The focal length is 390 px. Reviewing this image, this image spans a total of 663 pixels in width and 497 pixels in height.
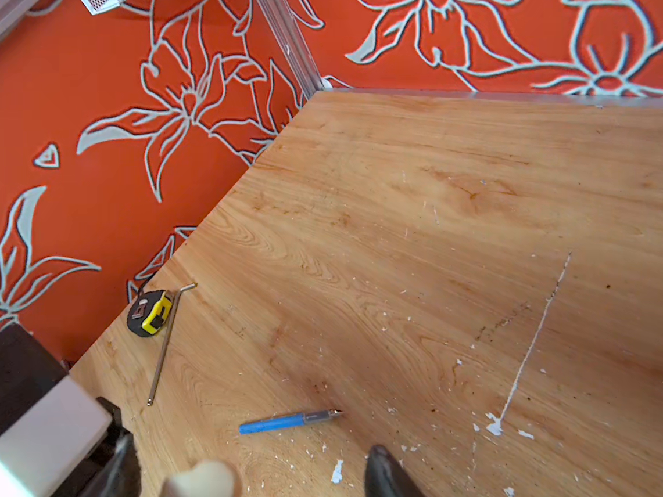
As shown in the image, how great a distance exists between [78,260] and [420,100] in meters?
0.633

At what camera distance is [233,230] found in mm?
664

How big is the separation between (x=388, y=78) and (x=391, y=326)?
18.17 inches

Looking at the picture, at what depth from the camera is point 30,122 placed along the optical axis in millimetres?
516

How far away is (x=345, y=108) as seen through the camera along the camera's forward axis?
0.743 meters

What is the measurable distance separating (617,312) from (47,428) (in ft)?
1.364

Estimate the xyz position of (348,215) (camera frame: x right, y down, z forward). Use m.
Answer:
(0.019, -0.045, 0.571)

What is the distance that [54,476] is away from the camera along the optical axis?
9.8 cm

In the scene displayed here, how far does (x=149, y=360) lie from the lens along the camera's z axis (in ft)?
1.821

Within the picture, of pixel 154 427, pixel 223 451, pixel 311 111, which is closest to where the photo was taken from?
pixel 223 451

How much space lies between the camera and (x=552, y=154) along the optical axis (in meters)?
0.499

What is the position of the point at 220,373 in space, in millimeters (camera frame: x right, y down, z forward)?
(-146, 152, 492)

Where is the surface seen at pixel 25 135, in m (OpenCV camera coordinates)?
(-0.467, -0.163, 0.516)

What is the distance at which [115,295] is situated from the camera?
687 mm

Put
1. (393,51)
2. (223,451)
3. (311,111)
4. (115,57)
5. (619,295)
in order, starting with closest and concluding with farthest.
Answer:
(619,295) < (223,451) < (115,57) < (393,51) < (311,111)

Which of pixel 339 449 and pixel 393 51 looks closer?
pixel 339 449

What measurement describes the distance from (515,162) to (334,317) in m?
0.273

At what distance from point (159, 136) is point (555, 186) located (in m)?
0.593

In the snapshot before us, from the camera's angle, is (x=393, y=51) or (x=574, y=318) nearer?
(x=574, y=318)

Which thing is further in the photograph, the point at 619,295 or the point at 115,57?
the point at 115,57

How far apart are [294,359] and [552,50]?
18.55 inches

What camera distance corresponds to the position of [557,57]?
0.541 m

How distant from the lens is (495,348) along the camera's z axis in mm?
394
